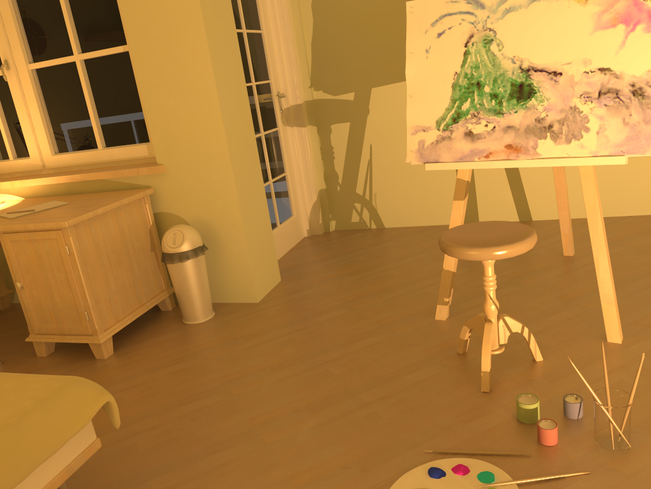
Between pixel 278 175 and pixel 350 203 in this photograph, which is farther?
pixel 350 203

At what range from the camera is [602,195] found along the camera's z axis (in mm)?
3768

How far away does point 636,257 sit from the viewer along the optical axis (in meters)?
3.06

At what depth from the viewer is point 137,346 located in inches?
114

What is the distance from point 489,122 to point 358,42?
1.89 meters

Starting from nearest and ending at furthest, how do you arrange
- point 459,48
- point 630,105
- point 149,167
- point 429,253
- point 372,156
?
point 630,105 < point 459,48 < point 149,167 < point 429,253 < point 372,156

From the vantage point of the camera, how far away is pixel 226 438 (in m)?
2.03

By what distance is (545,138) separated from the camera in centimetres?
225

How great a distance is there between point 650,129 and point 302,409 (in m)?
1.63

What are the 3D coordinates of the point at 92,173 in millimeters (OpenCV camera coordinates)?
(-1346, -409, 3256)

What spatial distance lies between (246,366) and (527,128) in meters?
1.57

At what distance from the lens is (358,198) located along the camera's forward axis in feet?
14.2

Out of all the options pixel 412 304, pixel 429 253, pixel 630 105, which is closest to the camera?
pixel 630 105

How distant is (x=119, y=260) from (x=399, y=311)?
4.85 feet

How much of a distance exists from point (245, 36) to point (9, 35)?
1393 millimetres

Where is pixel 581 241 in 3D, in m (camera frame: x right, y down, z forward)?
(1.55, -0.02, 3.42)

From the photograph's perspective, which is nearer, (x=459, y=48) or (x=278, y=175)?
(x=459, y=48)

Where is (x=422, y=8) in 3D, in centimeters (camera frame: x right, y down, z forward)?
(43, -104, 249)

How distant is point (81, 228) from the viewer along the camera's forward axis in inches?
107

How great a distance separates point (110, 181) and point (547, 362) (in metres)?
2.53

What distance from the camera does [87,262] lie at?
2743mm

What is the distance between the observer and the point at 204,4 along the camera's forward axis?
281cm

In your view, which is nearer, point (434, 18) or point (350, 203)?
point (434, 18)
